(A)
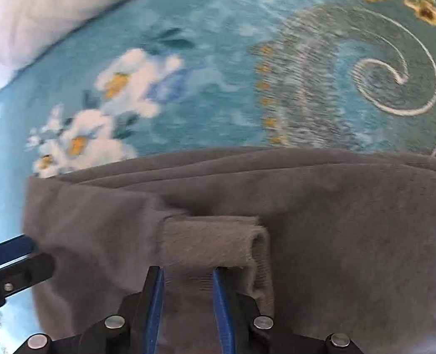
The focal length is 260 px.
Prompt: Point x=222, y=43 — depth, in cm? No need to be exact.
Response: 19

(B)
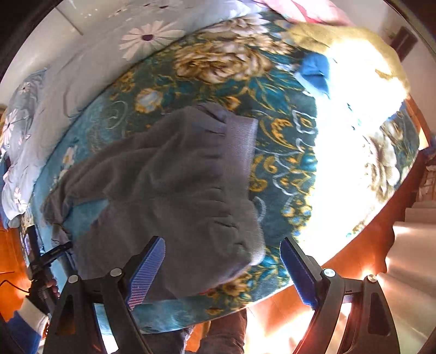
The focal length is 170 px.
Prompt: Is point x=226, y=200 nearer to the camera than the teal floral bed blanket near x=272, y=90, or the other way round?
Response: point x=226, y=200

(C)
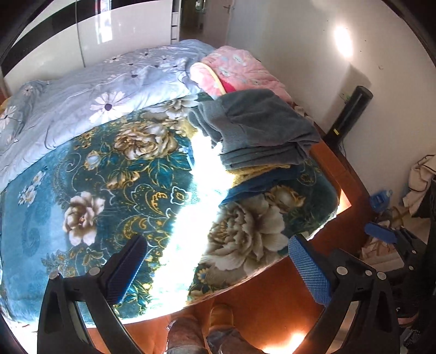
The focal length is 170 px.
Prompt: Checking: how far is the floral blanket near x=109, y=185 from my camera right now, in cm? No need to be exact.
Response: 40

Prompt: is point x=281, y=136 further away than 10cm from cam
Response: yes

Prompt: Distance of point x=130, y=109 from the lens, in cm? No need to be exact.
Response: 53

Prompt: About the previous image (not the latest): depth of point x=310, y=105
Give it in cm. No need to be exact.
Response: 27

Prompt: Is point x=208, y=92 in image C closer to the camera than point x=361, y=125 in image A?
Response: no

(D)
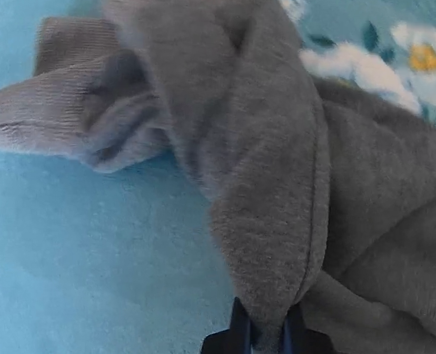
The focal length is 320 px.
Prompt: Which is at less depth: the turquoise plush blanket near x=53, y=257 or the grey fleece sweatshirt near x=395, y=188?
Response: grey fleece sweatshirt

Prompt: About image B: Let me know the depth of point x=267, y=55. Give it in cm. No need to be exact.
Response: 29

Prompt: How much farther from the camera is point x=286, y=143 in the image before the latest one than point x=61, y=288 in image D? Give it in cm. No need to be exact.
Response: 16

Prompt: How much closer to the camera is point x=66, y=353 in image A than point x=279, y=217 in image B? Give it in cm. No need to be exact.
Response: 20

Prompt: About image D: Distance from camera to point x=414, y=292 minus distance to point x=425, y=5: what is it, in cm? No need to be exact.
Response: -5

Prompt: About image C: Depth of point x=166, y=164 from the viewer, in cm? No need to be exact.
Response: 46

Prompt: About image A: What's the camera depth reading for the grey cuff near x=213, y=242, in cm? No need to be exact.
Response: 12

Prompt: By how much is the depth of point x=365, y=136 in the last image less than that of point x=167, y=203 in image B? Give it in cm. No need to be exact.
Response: 11

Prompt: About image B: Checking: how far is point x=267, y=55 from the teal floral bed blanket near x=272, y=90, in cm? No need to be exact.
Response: 12

